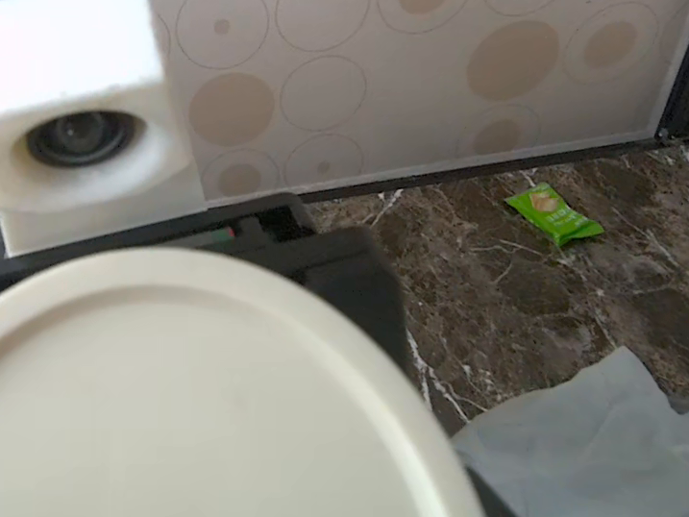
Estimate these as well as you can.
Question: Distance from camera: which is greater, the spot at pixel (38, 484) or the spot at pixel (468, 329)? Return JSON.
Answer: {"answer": "spot at pixel (468, 329)"}

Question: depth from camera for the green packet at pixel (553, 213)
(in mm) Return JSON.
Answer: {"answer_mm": 799}

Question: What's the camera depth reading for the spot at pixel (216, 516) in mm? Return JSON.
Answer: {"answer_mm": 75}

